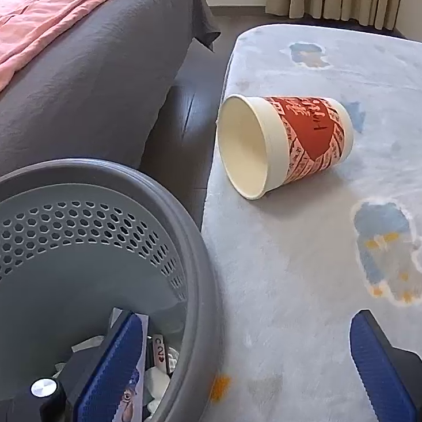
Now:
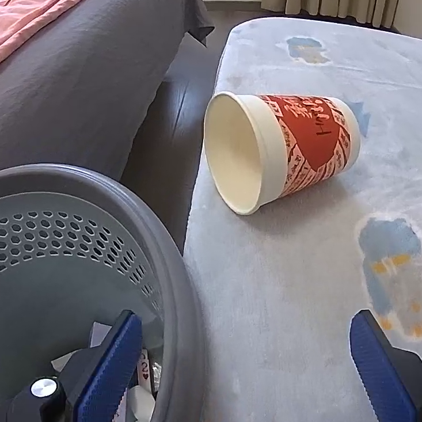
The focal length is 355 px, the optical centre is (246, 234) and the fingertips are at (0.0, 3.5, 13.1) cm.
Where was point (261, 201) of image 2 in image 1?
[267, 188]
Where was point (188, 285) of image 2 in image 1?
[207, 261]
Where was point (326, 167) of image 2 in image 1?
[323, 158]
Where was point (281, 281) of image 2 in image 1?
[286, 255]
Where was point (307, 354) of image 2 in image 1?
[309, 315]
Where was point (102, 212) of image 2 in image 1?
[128, 199]
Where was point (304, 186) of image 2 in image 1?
[304, 175]
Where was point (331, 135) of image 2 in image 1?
[327, 130]
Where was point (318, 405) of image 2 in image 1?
[319, 358]
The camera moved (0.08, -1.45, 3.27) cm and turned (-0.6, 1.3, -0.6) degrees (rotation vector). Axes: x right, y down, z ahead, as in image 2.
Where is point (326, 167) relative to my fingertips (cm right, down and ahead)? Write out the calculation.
Match in image 1: (323, 158)
Lens distortion: small
With the camera's turn undone = (323, 158) rotated by (0.6, -1.3, 0.6) degrees = (316, 155)
Parallax in y = 155 - 167 = -12 px
Pixels from centre = 155 - 234 = -79 px
Depth = (focal length * move down - pixels from centre * move ahead) / parallax = (355 * (-1.45) - (-79) * 3.27) / (-12) = (-514.75 - (-258.33)) / (-12) = -256.42 / (-12) = 21.4 cm
Right of the camera ~ 5.0 cm
Down from the camera ~ -4.1 cm
Offset = (right, down, depth) - fingertips = (5.0, -4.1, 21.4) - (0.0, 3.5, 13.1) = (5.0, -7.6, 8.3) cm
Between the fingers? no
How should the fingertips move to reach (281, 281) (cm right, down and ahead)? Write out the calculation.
Match in image 1: (286, 255)
Lens distortion: small
With the camera's turn undone = (286, 255) rotated by (0.6, -1.3, 0.6) degrees = (278, 252)
Parallax in y = 252 - 281 = -29 px
Pixels from centre = 252 - 234 = 18 px
Depth = (focal length * move down - pixels from centre * move ahead) / parallax = (355 * (-1.45) - 18 * 3.27) / (-29) = (-514.75 - 58.86) / (-29) = -573.61 / (-29) = 19.8 cm
Right of the camera = (x - centre x) * depth / focal length = (281 - 246) * 19.8 / 355 = 2.0 cm
Down from the camera = (y - centre y) * depth / focal length = (281 - 234) * 19.8 / 355 = 2.6 cm
Offset = (right, down, depth) - fingertips = (2.0, 2.6, 19.8) - (0.0, 3.5, 13.1) = (2.0, -0.9, 6.7) cm
Between the fingers? no
